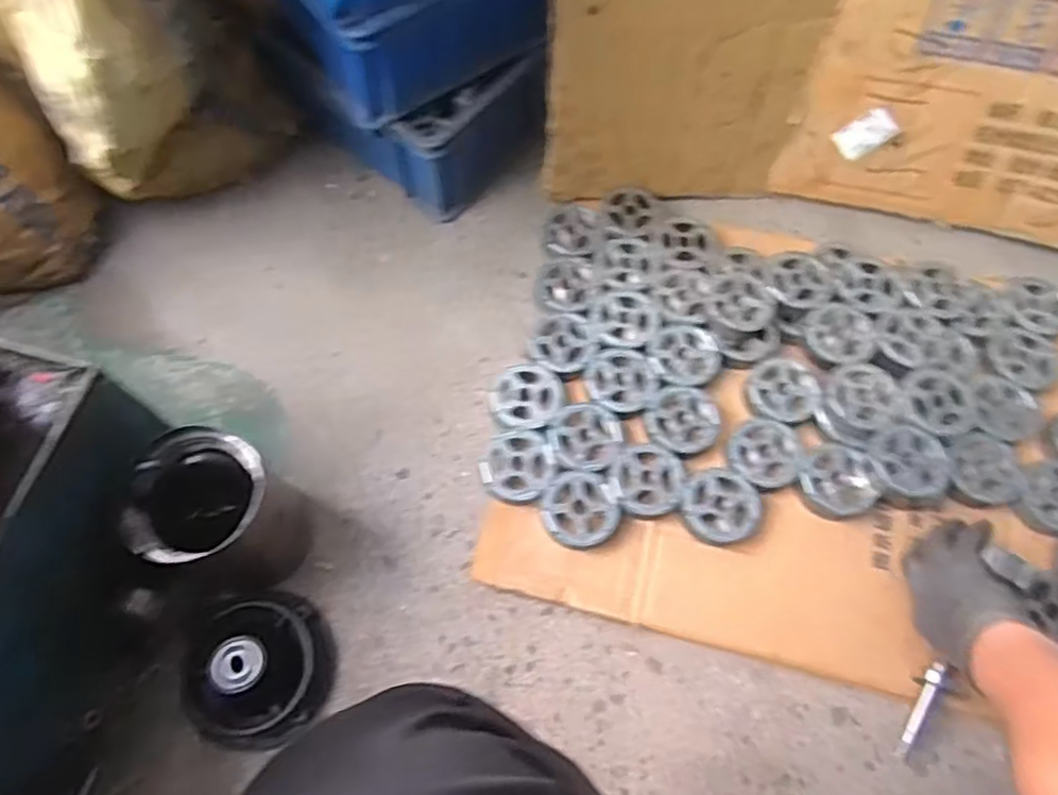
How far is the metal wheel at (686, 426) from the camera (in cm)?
78.0
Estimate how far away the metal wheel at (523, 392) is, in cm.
78.8
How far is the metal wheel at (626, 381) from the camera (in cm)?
80.1
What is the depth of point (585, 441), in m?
0.772
